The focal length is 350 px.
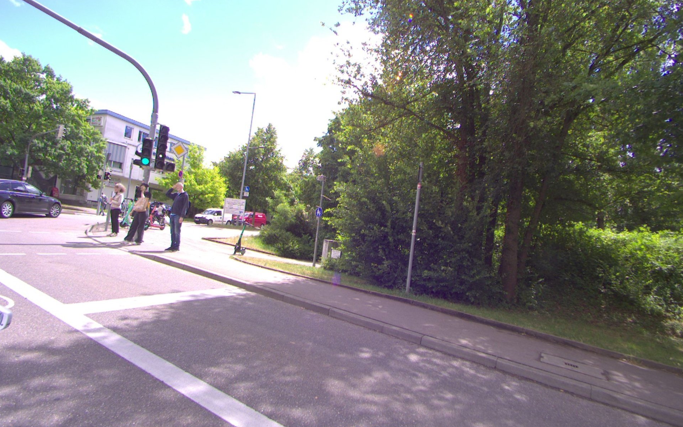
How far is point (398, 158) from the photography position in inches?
545

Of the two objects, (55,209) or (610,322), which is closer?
(610,322)

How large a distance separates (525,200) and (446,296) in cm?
351

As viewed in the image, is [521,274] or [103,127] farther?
[103,127]

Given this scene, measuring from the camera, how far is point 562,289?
10.5 m

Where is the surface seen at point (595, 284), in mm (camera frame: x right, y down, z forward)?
(7282, 1957, 10009)

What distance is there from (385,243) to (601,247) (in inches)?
275

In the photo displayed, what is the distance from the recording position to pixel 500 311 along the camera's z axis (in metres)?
8.25

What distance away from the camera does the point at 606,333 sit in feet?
23.7

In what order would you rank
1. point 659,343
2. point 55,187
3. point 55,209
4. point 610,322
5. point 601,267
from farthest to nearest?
point 55,187
point 55,209
point 601,267
point 610,322
point 659,343

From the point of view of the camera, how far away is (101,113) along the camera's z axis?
39.8 meters

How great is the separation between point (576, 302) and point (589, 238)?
3.03 meters

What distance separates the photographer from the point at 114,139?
4060 cm

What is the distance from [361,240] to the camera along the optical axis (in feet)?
29.1

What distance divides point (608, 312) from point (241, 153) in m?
24.5

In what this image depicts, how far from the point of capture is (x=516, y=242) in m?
9.23

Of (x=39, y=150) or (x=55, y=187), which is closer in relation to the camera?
(x=39, y=150)

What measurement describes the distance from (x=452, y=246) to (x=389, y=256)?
1664 mm

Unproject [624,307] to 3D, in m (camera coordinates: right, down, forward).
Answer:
(7.60, 2.43, 9.37)

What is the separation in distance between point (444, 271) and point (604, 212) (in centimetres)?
547

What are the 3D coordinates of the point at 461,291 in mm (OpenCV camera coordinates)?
(2895, 1816, 8452)

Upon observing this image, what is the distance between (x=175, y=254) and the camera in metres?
9.62

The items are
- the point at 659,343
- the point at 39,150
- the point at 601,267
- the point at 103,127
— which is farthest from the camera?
the point at 103,127
